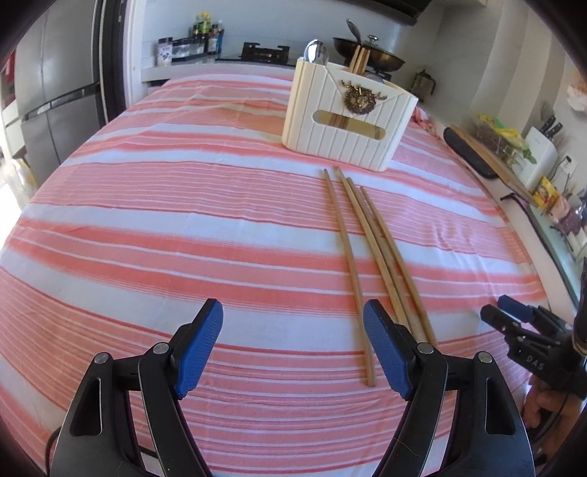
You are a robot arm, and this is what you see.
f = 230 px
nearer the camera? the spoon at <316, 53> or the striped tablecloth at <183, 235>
The striped tablecloth.
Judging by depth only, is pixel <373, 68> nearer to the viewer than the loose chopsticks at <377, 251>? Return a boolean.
False
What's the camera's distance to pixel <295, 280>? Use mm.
162 mm.
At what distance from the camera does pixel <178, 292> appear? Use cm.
13.8 cm.
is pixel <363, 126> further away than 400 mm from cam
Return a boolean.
False
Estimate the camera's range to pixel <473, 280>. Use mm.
199 mm.
